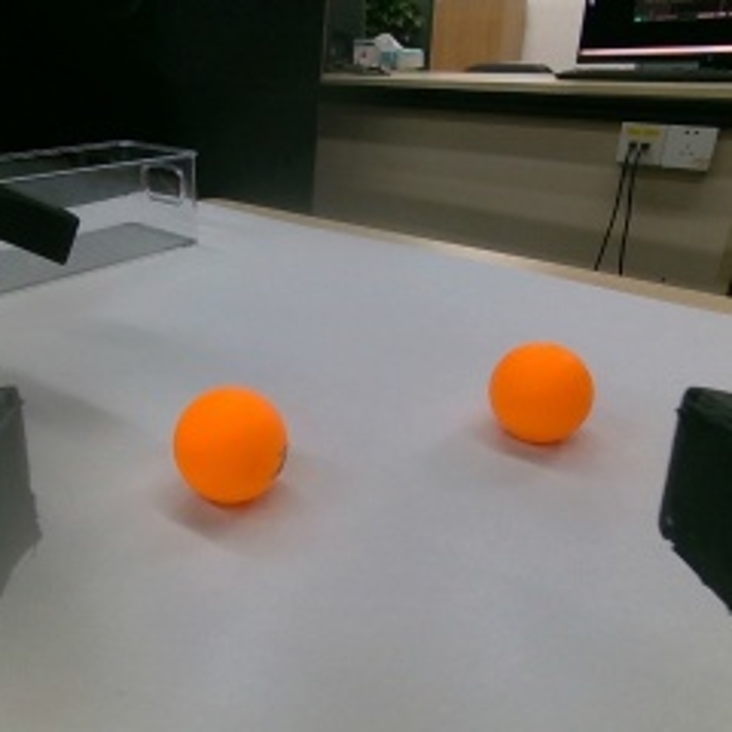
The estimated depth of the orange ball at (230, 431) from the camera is 0.216 meters.
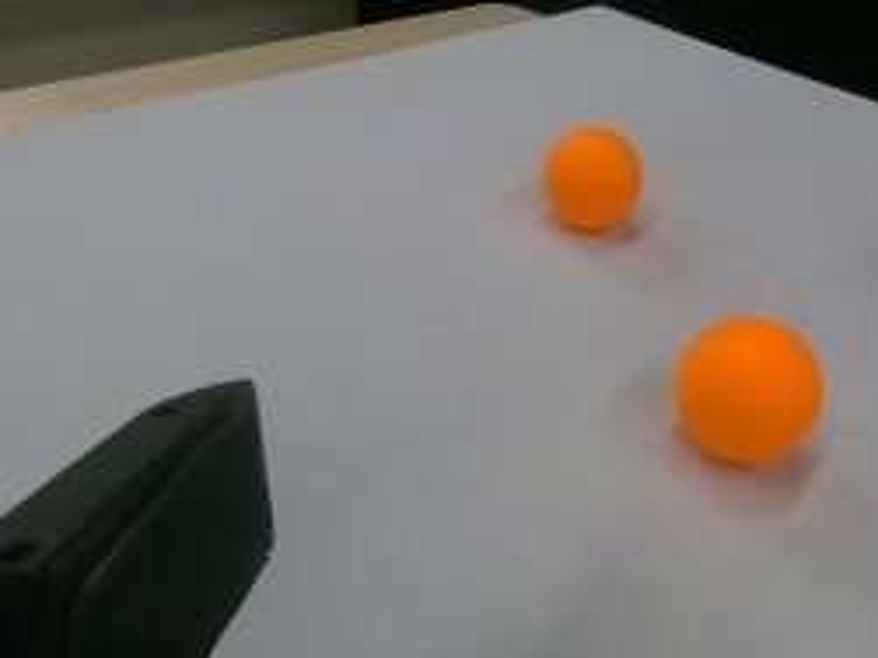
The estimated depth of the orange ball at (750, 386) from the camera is 0.194 meters.
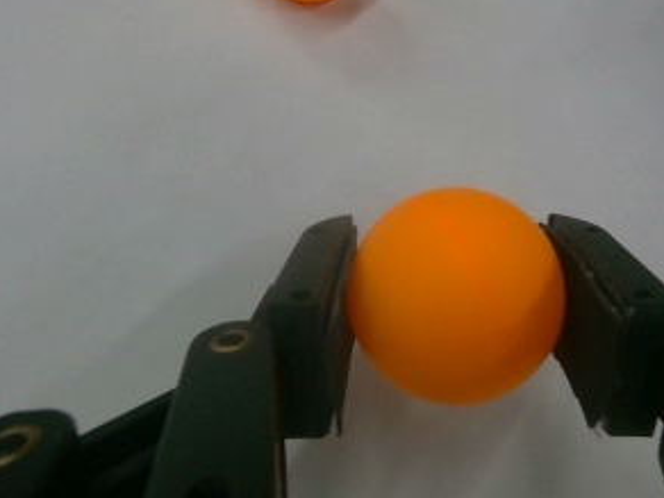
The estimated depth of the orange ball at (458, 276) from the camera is 0.069 meters.
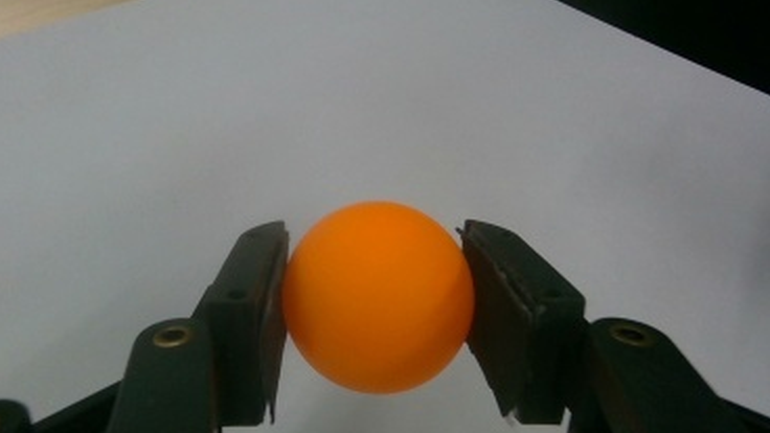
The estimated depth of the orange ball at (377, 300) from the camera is 0.074 meters.
